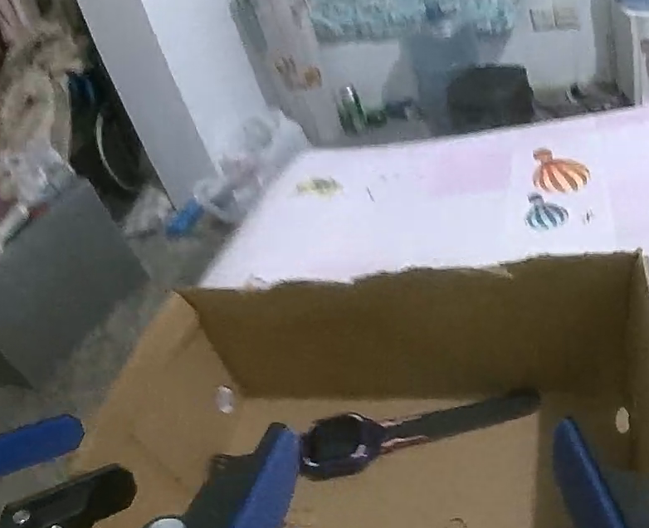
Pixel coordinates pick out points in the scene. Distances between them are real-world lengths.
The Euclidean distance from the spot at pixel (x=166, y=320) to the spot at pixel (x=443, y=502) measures 0.213 m.
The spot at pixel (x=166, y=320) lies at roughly 0.334 m from the camera.
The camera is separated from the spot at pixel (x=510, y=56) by 1.745 m.
